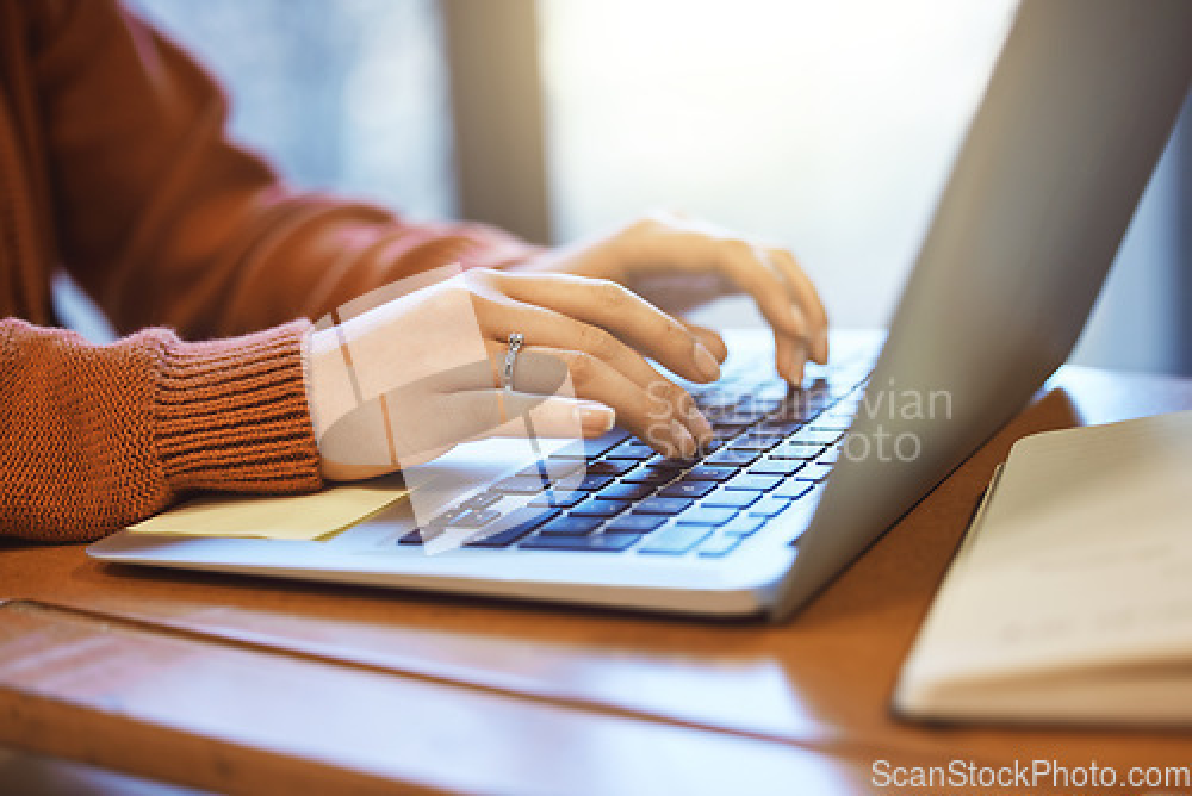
How far away does the laptop key near (582, 542) sit from the point where this was shot? (in inches) Answer in a sentence.

That's 19.2 in.

Which has the larger depth value, the spot at (508, 630) or the yellow sticky note? Answer in a sentence.

The yellow sticky note is more distant.

Please tell me the depth of the spot at (122, 475) as seen from the camera. (in inches) Tell me briefly.

22.4 in from the camera.

Estimate the distance that separates the laptop key near (582, 542) and the spot at (508, 630). (in inches) Tell me briefly.

1.6 in or so.

